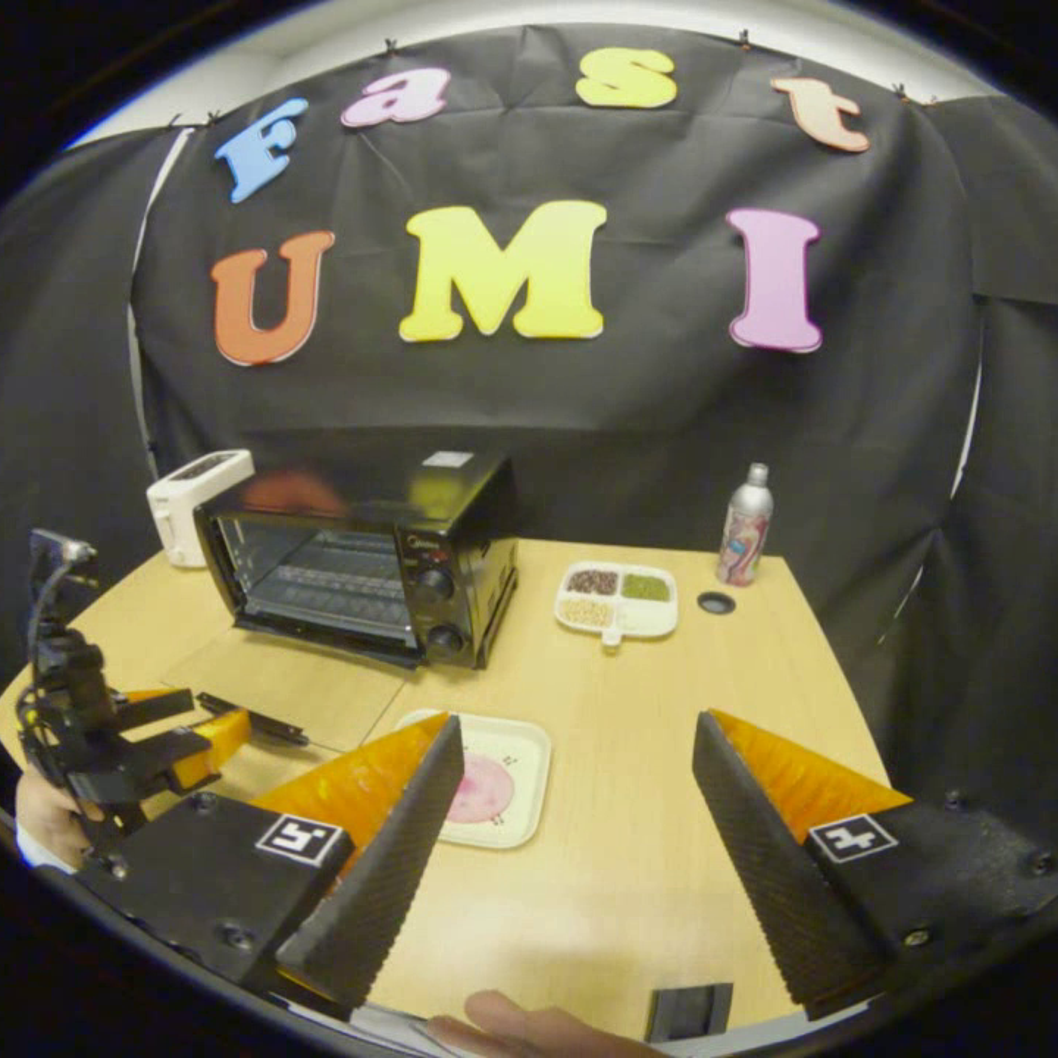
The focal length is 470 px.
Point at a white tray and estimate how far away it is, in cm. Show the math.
Location: (644, 619)
Edge pixels: (557, 598), (678, 612)
Size in pixels = sqrt((678 - 557)**2 + (612 - 598)**2) = 122 px
True size ~ 16.4 cm
Depth = focal length * true size / size in pixels = 470 * 16.4 / 122 = 63.2 cm
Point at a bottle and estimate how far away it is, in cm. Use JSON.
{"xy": [748, 512], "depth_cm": 61.6}
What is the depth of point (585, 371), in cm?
74.7
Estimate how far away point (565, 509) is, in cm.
87.5
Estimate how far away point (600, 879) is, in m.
0.278
